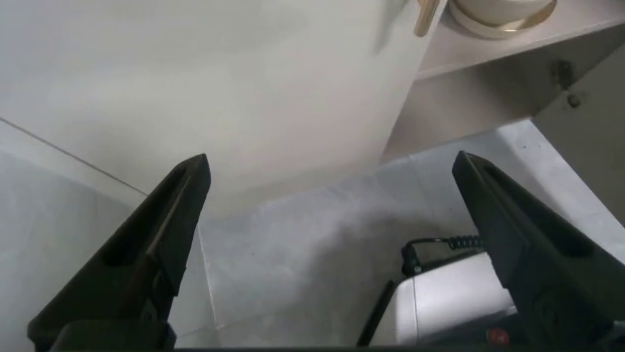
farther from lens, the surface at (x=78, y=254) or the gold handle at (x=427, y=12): the surface at (x=78, y=254)
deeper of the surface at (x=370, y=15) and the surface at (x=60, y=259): the surface at (x=60, y=259)
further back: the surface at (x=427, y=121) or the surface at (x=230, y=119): the surface at (x=427, y=121)
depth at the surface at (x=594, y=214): 31.1 inches
